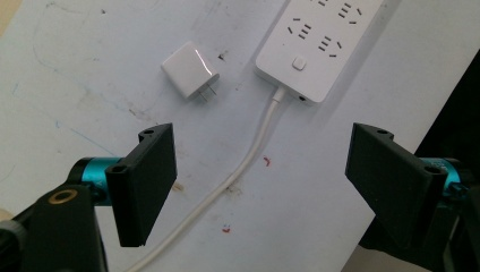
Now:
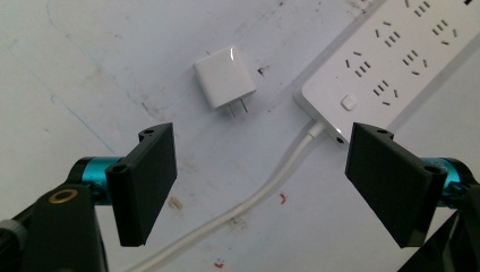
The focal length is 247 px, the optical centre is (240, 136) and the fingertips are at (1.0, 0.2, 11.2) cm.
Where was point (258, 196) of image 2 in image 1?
[245, 164]
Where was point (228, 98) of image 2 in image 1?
[196, 87]
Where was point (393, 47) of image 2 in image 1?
[327, 5]
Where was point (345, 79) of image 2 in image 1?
[291, 44]
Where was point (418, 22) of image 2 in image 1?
out of view
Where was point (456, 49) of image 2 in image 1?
out of view
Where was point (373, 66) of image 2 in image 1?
[313, 26]
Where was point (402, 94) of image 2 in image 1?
[345, 44]
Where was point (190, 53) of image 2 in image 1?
[158, 58]
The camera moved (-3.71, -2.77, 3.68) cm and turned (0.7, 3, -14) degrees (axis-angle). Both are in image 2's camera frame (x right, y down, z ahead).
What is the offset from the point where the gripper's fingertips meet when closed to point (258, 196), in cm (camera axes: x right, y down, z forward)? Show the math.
Same point in image 1: (245, 164)
Lens distortion: small
Corrected for the turn = (245, 164) rotated by (-0.7, -3, 14) degrees = (225, 166)
Disparity in x = 225 - 258 = -33 px
Pixels from centre = 225 - 240 = -15 px
Depth = (focal length × move right - pixels from centre × move ahead) / disparity = (247 × (-3.71) - (-15) × 3.68) / (-33) = (-916.37 - (-55.2)) / (-33) = -861.17 / (-33) = 26.1 cm
Right of the camera = (x - centre x) × depth / focal length = (258 - 240) × 26.1 / 247 = 1.9 cm
Down from the camera = (y - centre y) × depth / focal length = (196 - 136) × 26.1 / 247 = 6.3 cm
From the fingertips = (right, down, depth) - fingertips = (1.9, 6.3, 26.1) - (1.0, 0.2, 11.2) = (0.9, 6.1, 14.9) cm
Between the fingers? no
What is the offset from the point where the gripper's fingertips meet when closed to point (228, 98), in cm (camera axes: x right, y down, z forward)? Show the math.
Same point in image 1: (196, 87)
Lens distortion: small
Corrected for the turn = (196, 87) rotated by (-0.7, -3, 14) degrees = (196, 79)
Disparity in x = 196 - 228 = -32 px
Pixels from centre = 196 - 240 = -44 px
Depth = (focal length × move right - pixels from centre × move ahead) / disparity = (247 × (-3.71) - (-44) × 3.68) / (-32) = (-916.37 - (-161.92)) / (-32) = -754.45 / (-32) = 23.6 cm
Right of the camera = (x - centre x) × depth / focal length = (228 - 240) × 23.6 / 247 = -1.1 cm
Down from the camera = (y - centre y) × depth / focal length = (98 - 136) × 23.6 / 247 = -3.6 cm
From the fingertips = (right, down, depth) - fingertips = (-1.1, -3.6, 23.6) - (1.0, 0.2, 11.2) = (-2.1, -3.8, 12.4) cm
Between the fingers? no
